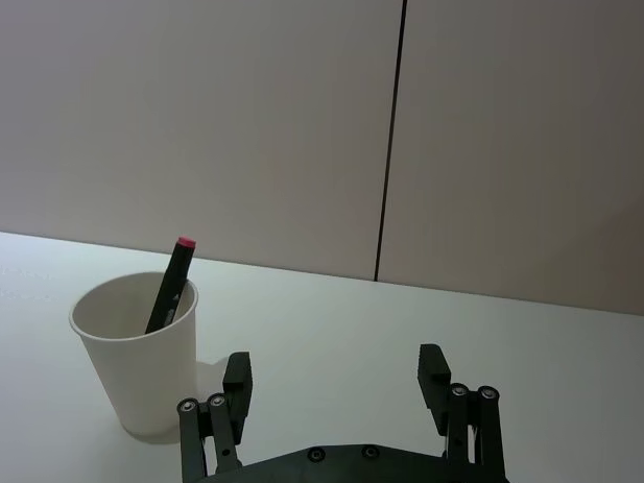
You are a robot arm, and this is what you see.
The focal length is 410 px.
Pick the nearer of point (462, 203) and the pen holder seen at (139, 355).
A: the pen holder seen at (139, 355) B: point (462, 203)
A
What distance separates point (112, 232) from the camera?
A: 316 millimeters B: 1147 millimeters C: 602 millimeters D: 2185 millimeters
C
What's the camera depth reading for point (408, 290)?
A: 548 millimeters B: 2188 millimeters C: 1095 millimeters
A
